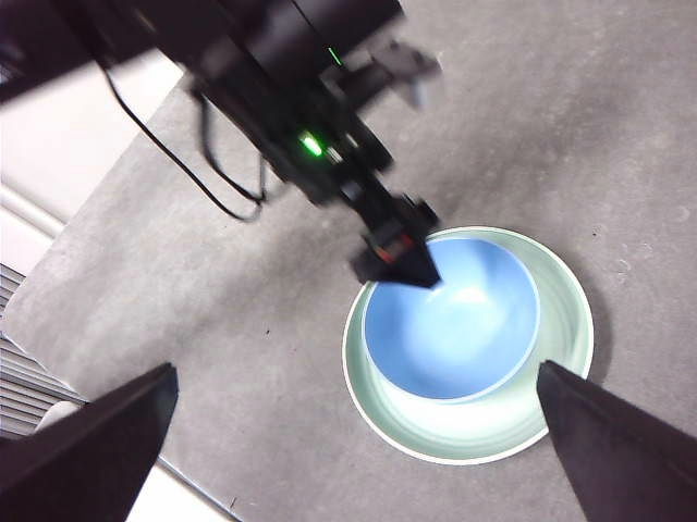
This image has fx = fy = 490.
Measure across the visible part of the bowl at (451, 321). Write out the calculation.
True span ≈ 13.5 cm
Edge pixels: (386, 378), (521, 265)
Apparent span = √((521 − 386)² + (378 − 265)²) = 176 px
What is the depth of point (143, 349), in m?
0.577
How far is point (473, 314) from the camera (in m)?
0.419
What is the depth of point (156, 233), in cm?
68.6
